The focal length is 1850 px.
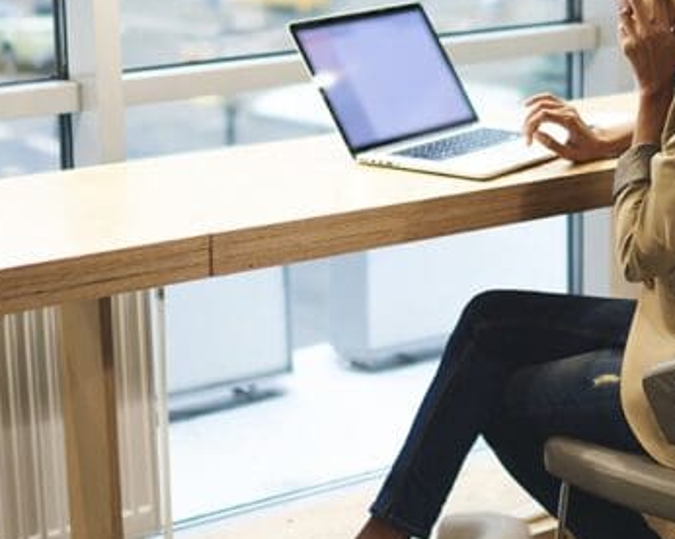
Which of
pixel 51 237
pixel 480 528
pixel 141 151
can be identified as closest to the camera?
pixel 480 528

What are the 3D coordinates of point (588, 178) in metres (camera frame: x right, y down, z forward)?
(0.38, -0.14, 2.78)

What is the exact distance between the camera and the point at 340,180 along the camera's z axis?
9.18ft

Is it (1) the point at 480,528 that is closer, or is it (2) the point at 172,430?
(1) the point at 480,528

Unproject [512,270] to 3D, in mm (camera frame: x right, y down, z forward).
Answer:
(403, 3, 4276)

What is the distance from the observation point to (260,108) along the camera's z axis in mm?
3795

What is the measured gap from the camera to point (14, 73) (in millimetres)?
3456

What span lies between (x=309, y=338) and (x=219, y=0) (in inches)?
30.6

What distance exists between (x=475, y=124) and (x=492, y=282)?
1205mm

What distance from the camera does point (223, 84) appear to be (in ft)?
11.8

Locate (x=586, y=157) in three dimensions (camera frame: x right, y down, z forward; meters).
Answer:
(0.38, -0.17, 2.84)

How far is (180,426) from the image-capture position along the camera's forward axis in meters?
3.88

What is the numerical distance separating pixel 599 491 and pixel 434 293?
1.71m

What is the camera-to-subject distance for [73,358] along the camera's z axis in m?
2.64

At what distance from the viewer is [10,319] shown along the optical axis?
304cm

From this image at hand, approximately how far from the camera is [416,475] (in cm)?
277

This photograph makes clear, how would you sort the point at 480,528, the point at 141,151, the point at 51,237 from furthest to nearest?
the point at 141,151, the point at 51,237, the point at 480,528

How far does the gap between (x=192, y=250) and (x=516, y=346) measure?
58 centimetres

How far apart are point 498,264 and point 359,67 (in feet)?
4.47

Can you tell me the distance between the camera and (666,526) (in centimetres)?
362

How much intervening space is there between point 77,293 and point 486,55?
175 centimetres

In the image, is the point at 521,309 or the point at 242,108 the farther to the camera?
the point at 242,108
